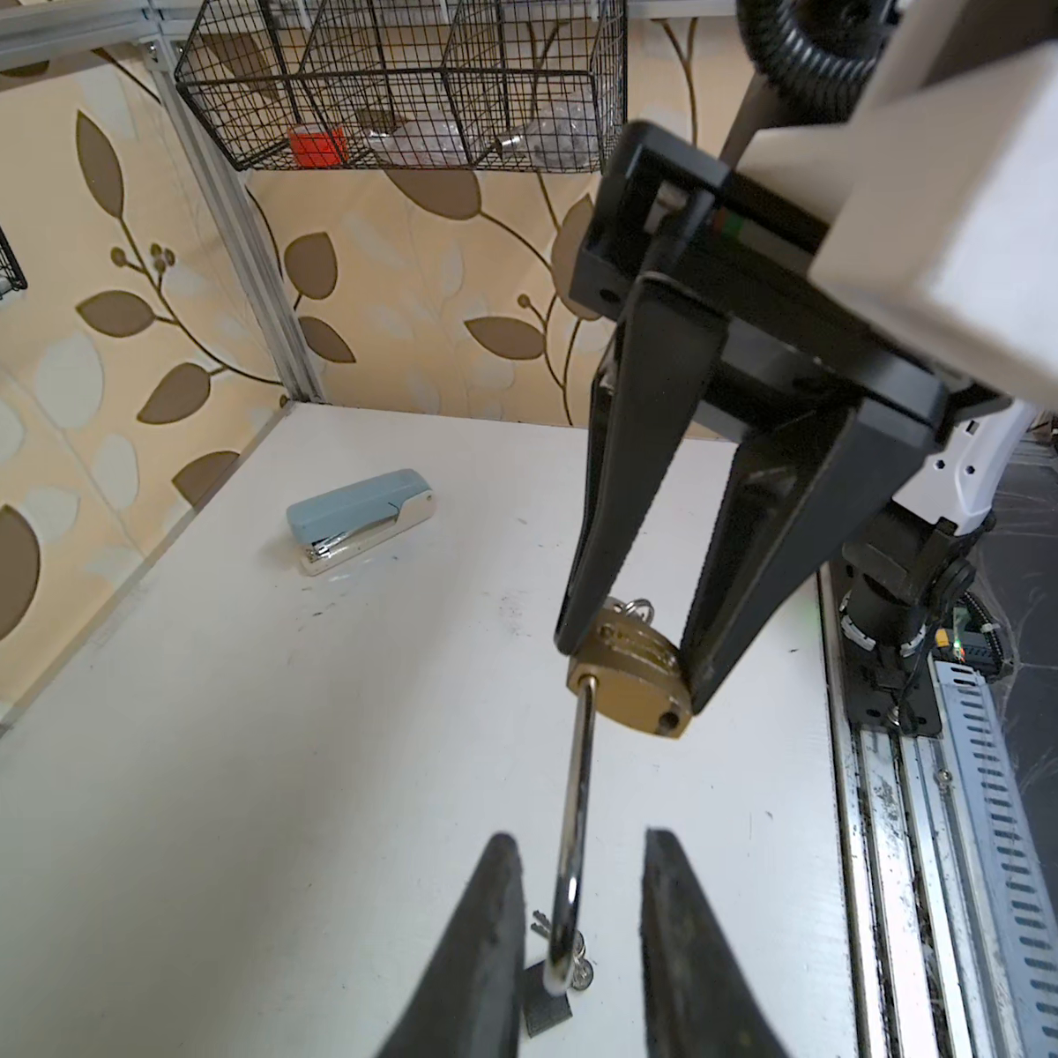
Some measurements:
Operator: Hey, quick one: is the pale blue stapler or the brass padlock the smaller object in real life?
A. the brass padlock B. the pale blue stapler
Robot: A
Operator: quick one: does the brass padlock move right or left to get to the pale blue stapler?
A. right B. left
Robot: B
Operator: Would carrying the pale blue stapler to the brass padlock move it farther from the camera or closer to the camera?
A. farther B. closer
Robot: B
